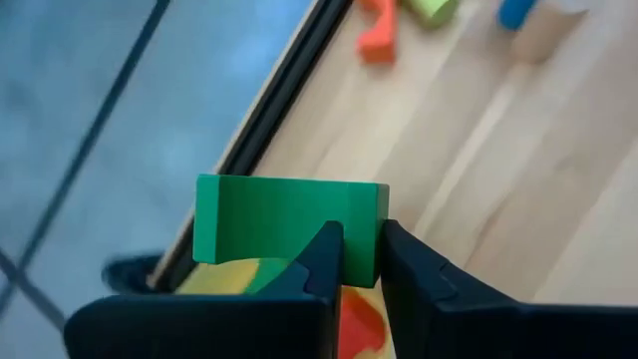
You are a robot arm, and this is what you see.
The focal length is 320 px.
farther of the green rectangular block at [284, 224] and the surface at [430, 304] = the green rectangular block at [284, 224]
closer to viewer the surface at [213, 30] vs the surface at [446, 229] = the surface at [446, 229]
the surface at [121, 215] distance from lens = 53.1 inches
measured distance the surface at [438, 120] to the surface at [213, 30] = 52.5 inches
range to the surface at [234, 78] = 50.1 inches
